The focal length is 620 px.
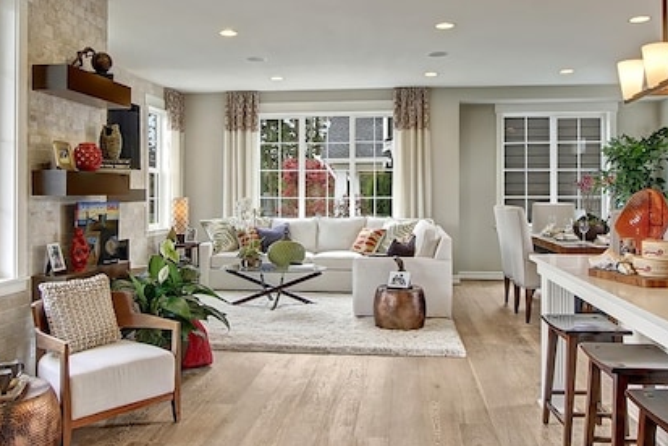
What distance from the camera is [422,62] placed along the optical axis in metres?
6.51

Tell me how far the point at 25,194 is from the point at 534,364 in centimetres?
357

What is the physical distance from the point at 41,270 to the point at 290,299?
359cm

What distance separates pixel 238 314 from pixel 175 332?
270 cm

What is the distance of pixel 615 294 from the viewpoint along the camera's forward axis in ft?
7.17

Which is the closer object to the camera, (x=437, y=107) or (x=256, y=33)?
(x=256, y=33)

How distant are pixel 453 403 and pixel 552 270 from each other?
1139mm

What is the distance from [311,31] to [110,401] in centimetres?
345

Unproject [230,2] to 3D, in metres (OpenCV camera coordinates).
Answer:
(-0.75, -1.61, 4.37)

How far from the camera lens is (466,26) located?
5.09 meters

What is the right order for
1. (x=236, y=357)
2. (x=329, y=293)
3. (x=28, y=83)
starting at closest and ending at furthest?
(x=28, y=83), (x=236, y=357), (x=329, y=293)

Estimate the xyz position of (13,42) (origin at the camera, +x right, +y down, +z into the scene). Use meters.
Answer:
(-1.76, -0.99, 3.27)

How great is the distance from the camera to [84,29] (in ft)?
13.2

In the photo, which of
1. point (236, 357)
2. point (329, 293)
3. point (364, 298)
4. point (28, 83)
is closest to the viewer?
point (28, 83)

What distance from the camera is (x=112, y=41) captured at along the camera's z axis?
556 cm

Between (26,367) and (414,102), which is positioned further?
(414,102)

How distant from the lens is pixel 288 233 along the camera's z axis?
309 inches

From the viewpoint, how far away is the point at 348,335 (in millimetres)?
5271

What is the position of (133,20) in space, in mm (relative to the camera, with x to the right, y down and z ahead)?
(-1623, -1641, 4843)

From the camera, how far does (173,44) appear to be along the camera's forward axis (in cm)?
569

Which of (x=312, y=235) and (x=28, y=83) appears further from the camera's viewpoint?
(x=312, y=235)

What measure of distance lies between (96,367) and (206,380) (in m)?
1.21

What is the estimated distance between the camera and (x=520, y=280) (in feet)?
20.1
